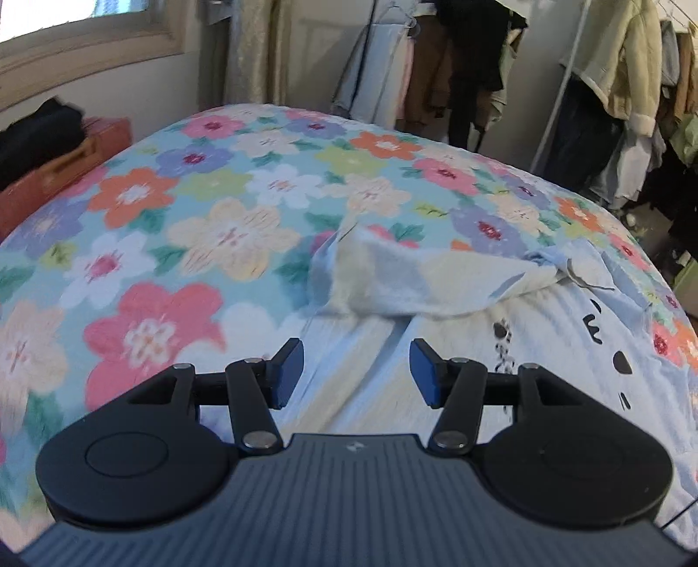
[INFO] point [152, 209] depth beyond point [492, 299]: 6 cm
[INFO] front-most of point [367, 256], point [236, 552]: point [236, 552]
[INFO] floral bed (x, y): [196, 227]
